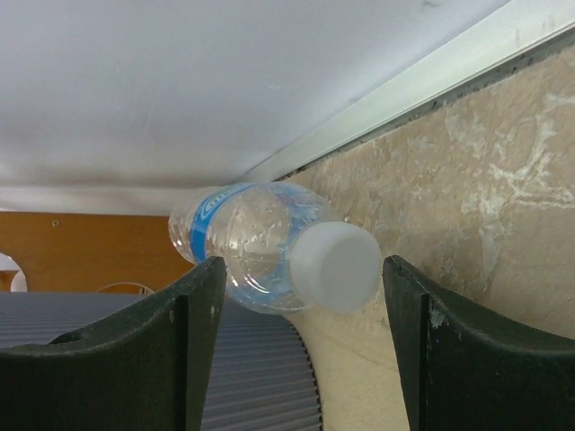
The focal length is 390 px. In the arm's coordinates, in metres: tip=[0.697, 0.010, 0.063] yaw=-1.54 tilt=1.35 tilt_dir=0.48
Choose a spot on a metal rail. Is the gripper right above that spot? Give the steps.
Metal rail: pixel (459, 63)
Going straight down, the gripper lands at: (304, 261)
Offset right in the picture ≈ 0.039 m
Offset up in the picture ≈ 0.076 m
Picture right, in the arm's axes = (cos(yaw), sin(yaw)) = (cos(-1.54), sin(-1.54)) = (0.031, -1.000)
Picture up, in the arm's axes = (-sin(yaw), cos(yaw)) = (1.000, 0.031)
Move = offset right × picture right + offset up × picture up = 0.039 × (0.031, -1.000) + 0.076 × (1.000, 0.031) = (0.077, -0.037) m
New position = tip + move = (0.697, 0.010) + (0.077, -0.037) = (0.774, -0.027) m
Length of the move = √(0.077² + (-0.037)²) = 0.085 m
Lined up (within 0.02 m)? 0.085 ≥ 0.02, so no
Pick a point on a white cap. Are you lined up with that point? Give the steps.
White cap: pixel (335, 267)
Going straight down, the gripper lands at: (304, 261)
Offset right in the picture ≈ 0.024 m
Offset up in the picture ≈ -0.004 m
Picture right, in the arm's axes = (cos(yaw), sin(yaw)) = (cos(-1.54), sin(-1.54)) = (0.031, -1.000)
Picture up, in the arm's axes = (-sin(yaw), cos(yaw)) = (1.000, 0.031)
Move = offset right × picture right + offset up × picture up = 0.024 × (0.031, -1.000) + (-0.004) × (1.000, 0.031) = (-0.003, -0.024) m
New position = tip + move = (0.697, 0.010) + (-0.003, -0.024) = (0.694, -0.014) m
Length of the move = √((-0.003)² + (-0.024)²) = 0.024 m
Lined up (within 0.02 m)? 0.024 ≥ 0.02, so no
